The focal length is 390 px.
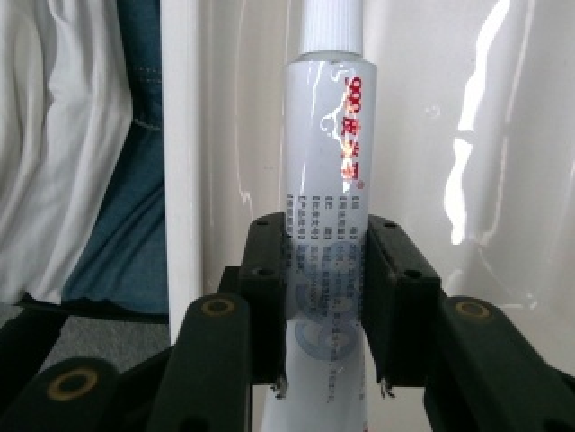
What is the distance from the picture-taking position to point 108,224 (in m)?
0.28

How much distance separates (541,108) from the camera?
197 millimetres

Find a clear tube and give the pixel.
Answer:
(326, 162)

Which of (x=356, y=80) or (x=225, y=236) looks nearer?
(x=356, y=80)

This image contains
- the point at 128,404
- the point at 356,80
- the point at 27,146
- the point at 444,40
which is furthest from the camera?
the point at 27,146

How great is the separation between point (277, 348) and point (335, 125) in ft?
0.16

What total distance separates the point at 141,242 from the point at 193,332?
0.24 metres

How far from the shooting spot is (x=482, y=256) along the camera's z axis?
8.67 inches

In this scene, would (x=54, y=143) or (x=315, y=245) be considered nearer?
(x=315, y=245)

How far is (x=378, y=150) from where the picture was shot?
0.21 meters

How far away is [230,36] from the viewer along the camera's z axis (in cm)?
19.2

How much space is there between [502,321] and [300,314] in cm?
4.3

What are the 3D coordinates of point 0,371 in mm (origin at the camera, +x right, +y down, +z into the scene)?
(-300, 163, 403)

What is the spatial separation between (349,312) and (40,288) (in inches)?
11.87

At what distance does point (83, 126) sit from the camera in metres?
0.23

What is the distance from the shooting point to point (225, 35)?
7.53 inches

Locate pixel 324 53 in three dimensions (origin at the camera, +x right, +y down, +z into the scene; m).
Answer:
(0.008, -0.036, 0.086)

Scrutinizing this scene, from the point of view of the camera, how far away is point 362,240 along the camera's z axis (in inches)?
3.73
